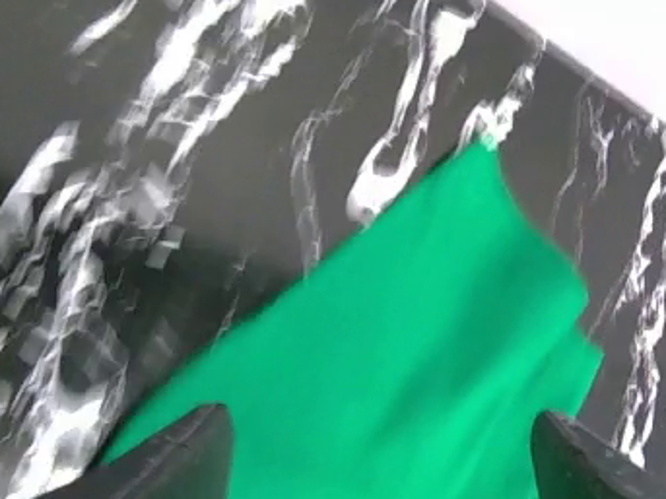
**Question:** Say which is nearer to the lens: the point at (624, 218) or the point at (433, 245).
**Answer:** The point at (433, 245)

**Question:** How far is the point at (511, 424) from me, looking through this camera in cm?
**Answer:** 32.7 centimeters

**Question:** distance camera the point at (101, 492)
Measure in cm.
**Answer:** 9.5 centimeters

